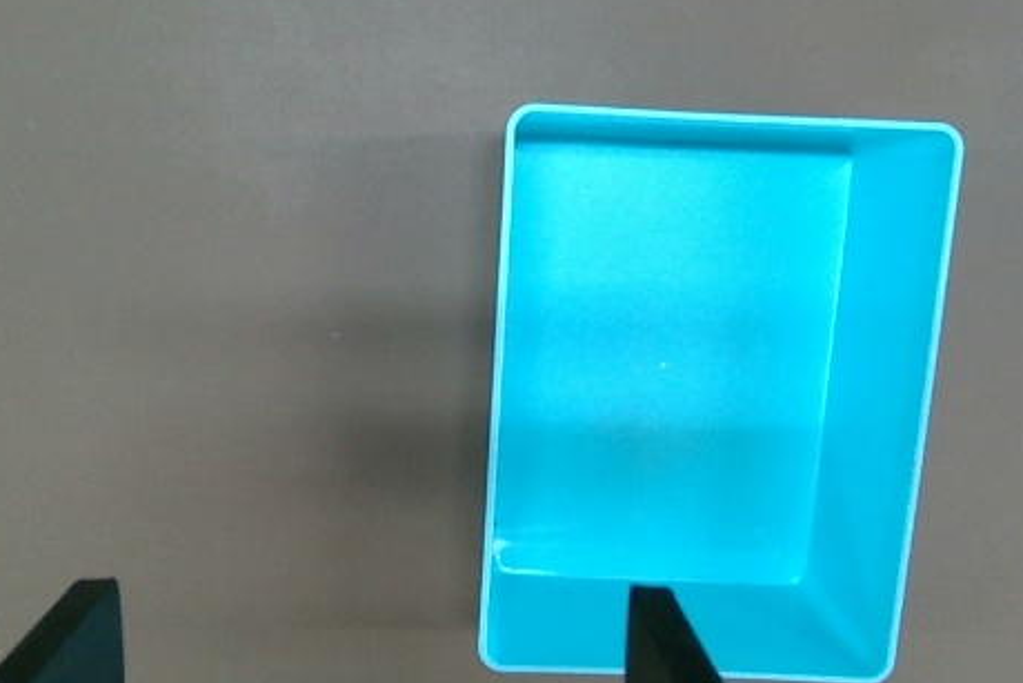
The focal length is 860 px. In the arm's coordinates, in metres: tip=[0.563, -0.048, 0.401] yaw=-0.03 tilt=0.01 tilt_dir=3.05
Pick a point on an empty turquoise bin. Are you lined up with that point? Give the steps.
Empty turquoise bin: pixel (901, 403)
Going straight down, the gripper lands at: (424, 316)
Error right in the picture ≈ 0.273 m
Error up in the picture ≈ -0.043 m
Picture right, in the arm's axes = (cos(yaw), sin(yaw)) = (cos(-0.03), sin(-0.03)) = (1.000, -0.030)
Picture up, in the arm's axes = (-sin(yaw), cos(yaw)) = (0.030, 1.000)
Move = error right × picture right + error up × picture up = 0.273 × (1.000, -0.030) + (-0.043) × (0.030, 1.000) = (0.272, -0.051) m
New position = tip + move = (0.563, -0.048) + (0.272, -0.051) = (0.835, -0.099) m
Length of the move = √(0.272² + (-0.051)²) = 0.277 m
Lined up (within 0.02 m)? 0.277 ≥ 0.02, so no
